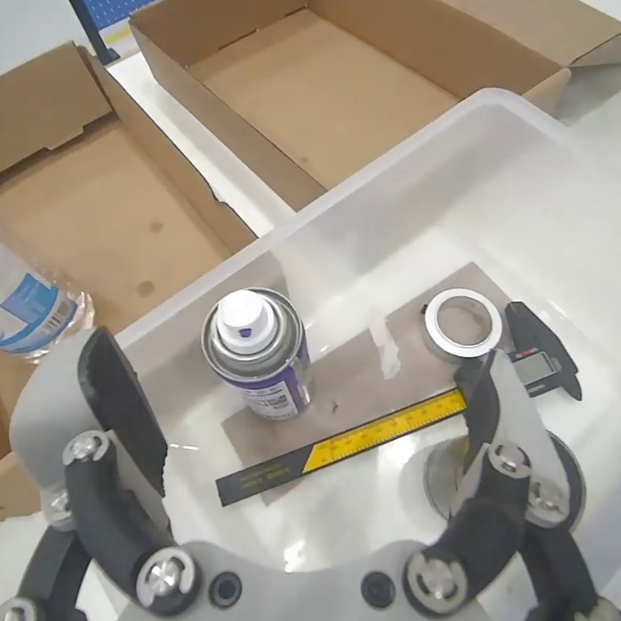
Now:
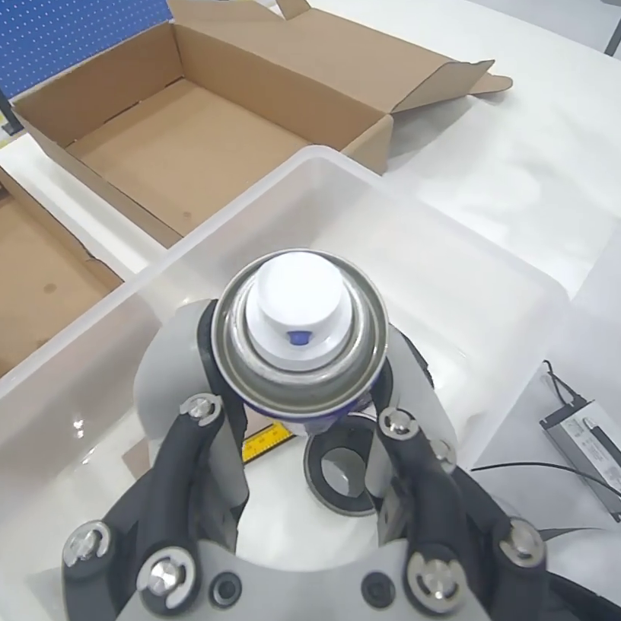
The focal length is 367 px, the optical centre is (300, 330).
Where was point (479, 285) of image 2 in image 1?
out of view
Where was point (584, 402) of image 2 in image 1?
out of view
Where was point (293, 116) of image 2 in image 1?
[437, 61]
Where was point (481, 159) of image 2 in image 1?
out of view
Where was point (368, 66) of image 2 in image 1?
[532, 12]
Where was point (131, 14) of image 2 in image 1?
out of view
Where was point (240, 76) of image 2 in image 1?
[379, 9]
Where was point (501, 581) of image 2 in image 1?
on the gripper
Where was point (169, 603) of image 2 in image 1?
on the gripper
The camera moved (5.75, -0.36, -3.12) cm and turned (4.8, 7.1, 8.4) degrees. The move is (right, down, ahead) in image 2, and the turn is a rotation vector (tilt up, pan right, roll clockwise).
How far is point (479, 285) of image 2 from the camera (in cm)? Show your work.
In image 1: out of view, so can't triangulate
Estimated depth ≈ 24.8 cm
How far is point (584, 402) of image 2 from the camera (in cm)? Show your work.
In image 1: out of view, so can't triangulate
Estimated depth ≈ 93.5 cm
